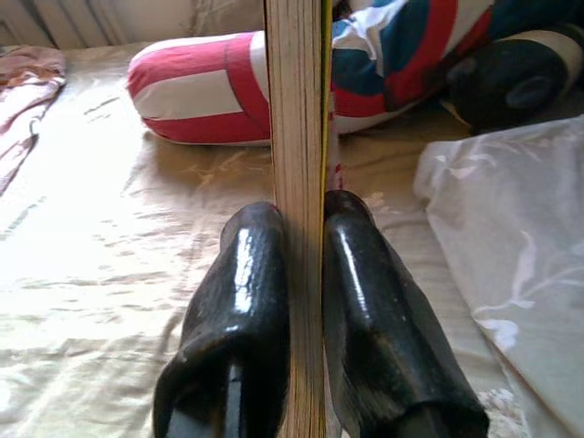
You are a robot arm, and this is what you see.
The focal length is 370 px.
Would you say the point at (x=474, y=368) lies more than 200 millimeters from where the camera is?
Yes.

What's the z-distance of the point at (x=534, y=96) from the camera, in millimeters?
Maybe 575 millimeters.

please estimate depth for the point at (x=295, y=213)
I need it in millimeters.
Maybe 85 millimeters.

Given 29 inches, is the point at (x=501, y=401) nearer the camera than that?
Yes.

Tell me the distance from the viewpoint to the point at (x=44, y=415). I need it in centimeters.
Close to 42.2 centimeters.

